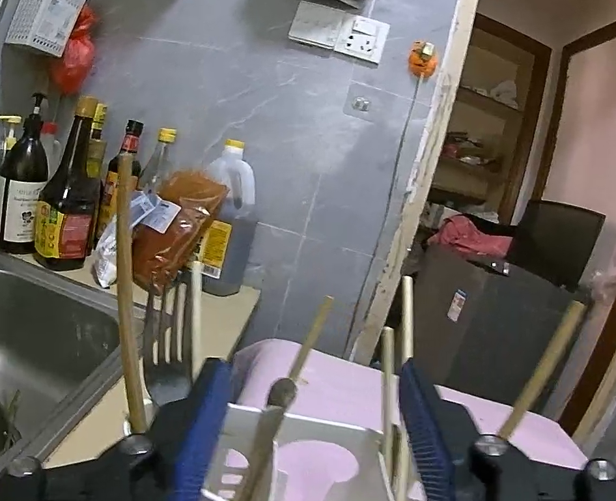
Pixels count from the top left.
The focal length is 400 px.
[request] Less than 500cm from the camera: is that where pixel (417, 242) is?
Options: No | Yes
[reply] Yes
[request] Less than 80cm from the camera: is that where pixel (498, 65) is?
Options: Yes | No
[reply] No
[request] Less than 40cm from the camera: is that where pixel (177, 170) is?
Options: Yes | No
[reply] No
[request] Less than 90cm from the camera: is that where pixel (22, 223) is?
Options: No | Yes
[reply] Yes
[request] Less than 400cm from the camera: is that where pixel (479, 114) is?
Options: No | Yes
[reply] Yes
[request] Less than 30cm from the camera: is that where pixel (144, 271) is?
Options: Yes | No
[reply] No
